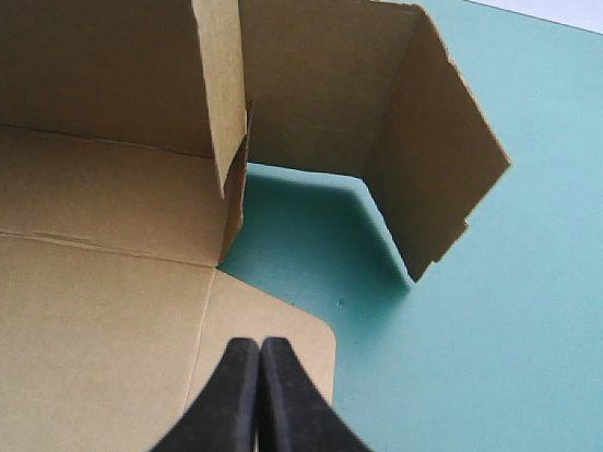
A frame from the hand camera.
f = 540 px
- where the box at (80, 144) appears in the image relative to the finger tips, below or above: above
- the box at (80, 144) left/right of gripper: left
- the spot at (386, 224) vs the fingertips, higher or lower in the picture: higher
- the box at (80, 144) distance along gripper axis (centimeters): 34.5
